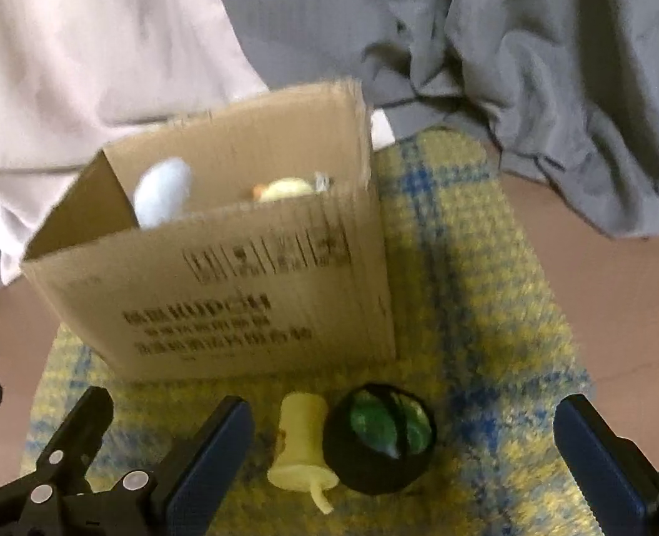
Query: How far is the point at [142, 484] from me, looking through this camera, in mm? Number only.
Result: 68
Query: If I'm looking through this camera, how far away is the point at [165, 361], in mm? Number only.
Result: 264
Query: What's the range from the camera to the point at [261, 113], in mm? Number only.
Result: 279
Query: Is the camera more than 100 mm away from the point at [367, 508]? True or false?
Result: True
